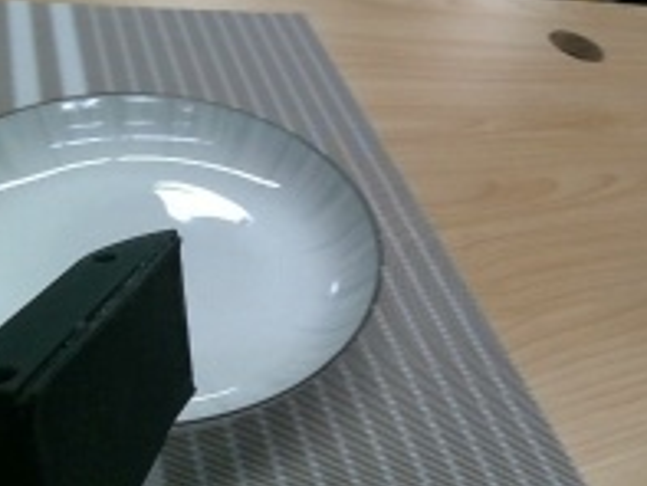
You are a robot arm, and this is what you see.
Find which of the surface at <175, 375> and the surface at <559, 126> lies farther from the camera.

surface at <559, 126>

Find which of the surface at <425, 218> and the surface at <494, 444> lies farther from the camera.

surface at <425, 218>

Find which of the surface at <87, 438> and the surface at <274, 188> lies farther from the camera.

surface at <274, 188>

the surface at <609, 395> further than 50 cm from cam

No

